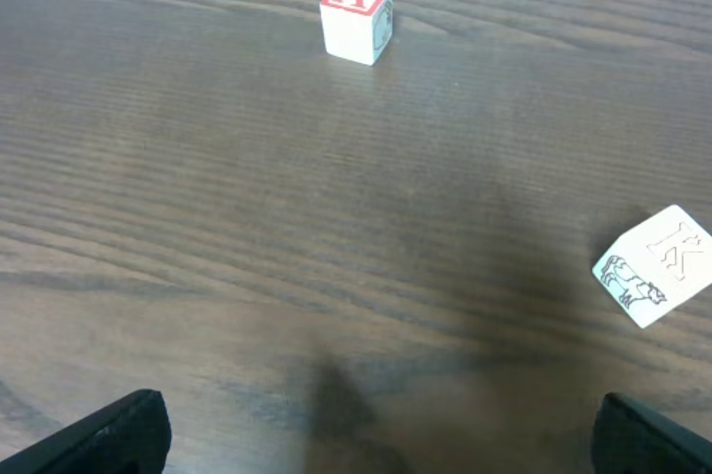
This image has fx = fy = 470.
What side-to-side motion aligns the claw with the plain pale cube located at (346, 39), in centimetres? 1.5 centimetres left.
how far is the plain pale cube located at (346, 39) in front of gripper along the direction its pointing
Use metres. 0.206 metres.
